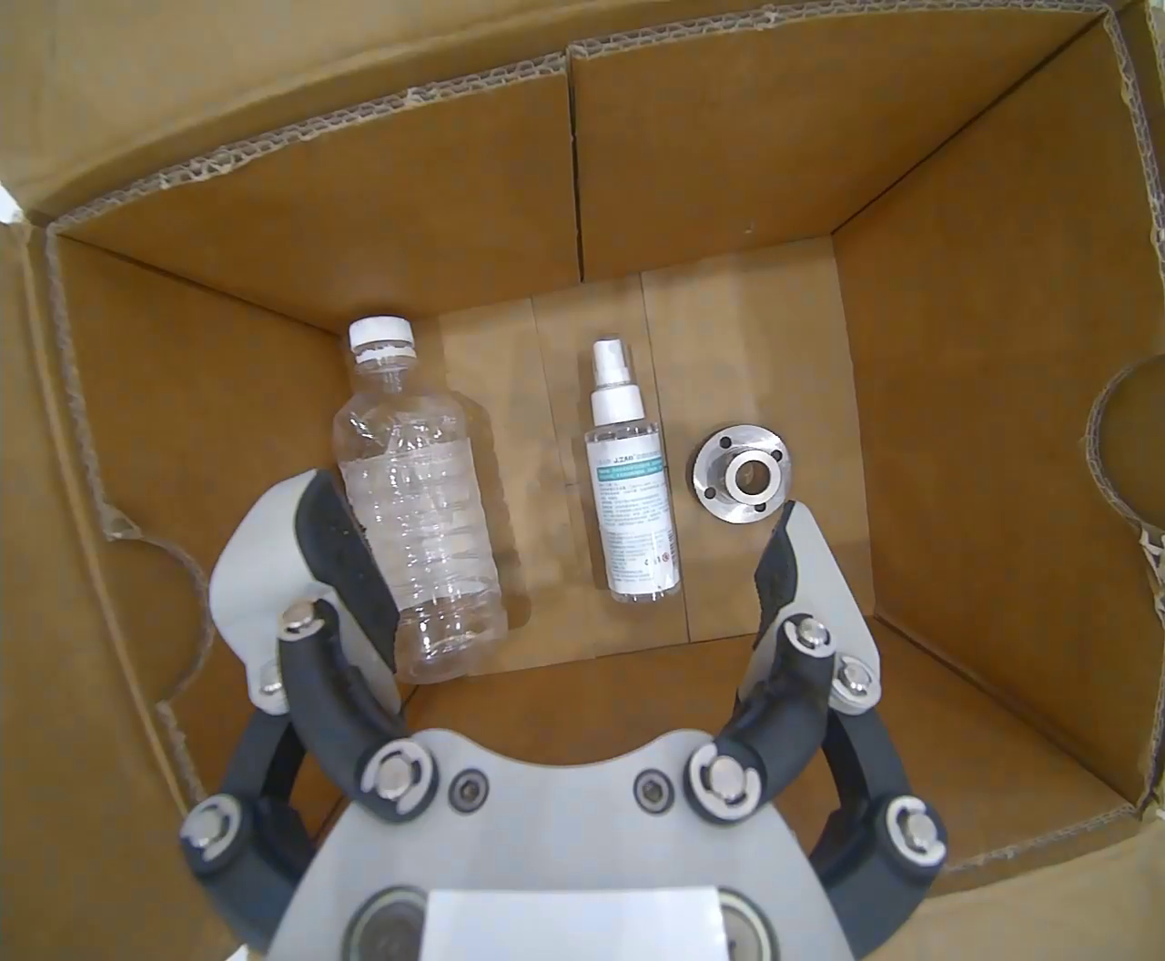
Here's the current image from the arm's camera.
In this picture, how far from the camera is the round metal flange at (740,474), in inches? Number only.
9.7

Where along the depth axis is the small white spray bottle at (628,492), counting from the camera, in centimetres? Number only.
22.2

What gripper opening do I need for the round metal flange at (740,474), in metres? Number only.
0.058

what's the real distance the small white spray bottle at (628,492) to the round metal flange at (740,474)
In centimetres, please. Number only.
7.2

